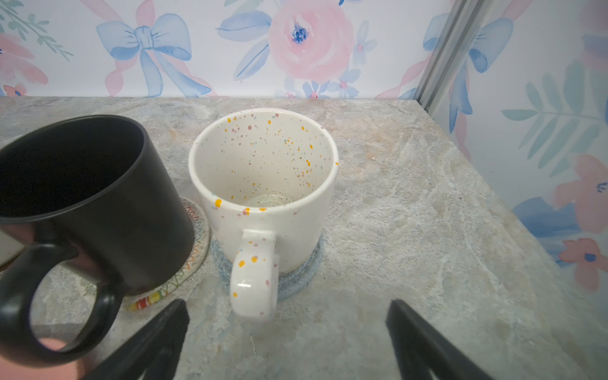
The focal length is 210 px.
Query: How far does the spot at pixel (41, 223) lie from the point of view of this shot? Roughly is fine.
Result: 98 millimeters
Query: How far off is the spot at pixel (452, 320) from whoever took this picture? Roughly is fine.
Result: 165 millimeters
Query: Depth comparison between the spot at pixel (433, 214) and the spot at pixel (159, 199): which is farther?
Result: The spot at pixel (433, 214)
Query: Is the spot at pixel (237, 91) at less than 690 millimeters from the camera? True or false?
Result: True
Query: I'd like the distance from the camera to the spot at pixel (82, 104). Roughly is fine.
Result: 365 millimeters
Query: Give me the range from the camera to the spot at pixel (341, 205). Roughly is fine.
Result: 236 millimeters
